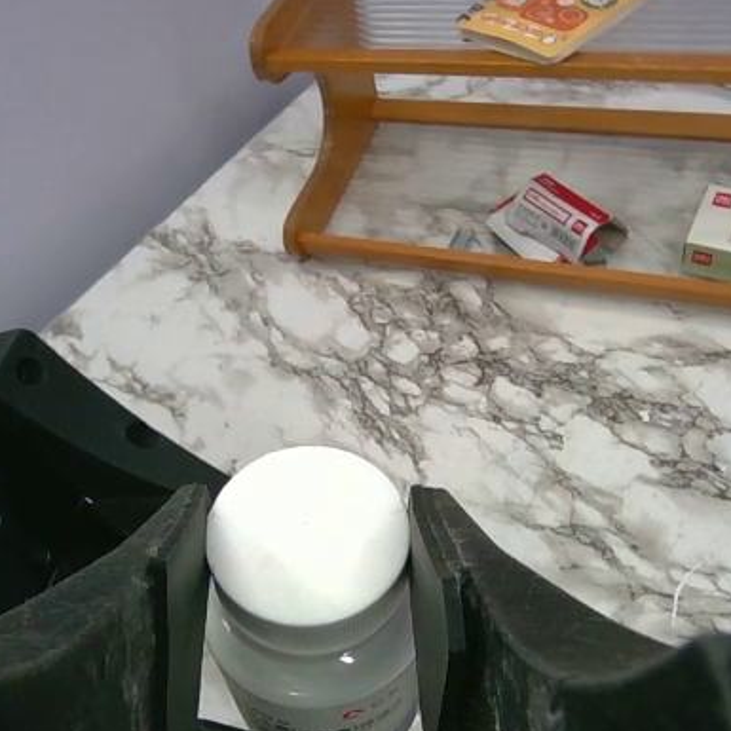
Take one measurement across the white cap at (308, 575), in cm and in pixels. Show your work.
Real span ~ 4.0 cm
Endpoints: (308, 447), (308, 652)
Apparent span = 652 - 447 = 205 px
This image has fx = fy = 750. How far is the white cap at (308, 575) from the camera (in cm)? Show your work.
Distance = focal length * real span / apparent span = 750 * 4.0 / 205 = 14.6 cm
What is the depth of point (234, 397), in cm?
56.2
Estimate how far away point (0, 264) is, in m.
0.64
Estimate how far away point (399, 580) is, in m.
0.14
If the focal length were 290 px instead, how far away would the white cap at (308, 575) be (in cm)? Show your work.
Distance = focal length * real span / apparent span = 290 * 4.0 / 205 = 5.7 cm
